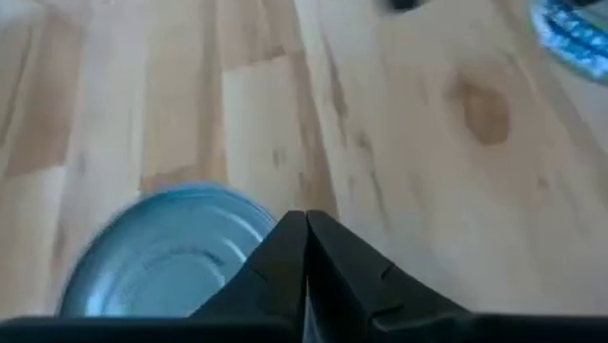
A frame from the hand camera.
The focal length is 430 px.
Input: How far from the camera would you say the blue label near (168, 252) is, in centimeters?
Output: 13.4 centimeters.
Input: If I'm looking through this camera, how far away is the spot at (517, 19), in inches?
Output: 7.5 inches.
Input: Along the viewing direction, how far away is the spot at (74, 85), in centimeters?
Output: 23.5 centimeters.
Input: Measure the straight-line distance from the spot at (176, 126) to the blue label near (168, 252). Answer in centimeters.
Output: 8.8 centimeters.
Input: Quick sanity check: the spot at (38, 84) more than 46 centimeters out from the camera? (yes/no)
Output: No.
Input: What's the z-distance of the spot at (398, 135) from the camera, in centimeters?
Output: 17.8 centimeters.
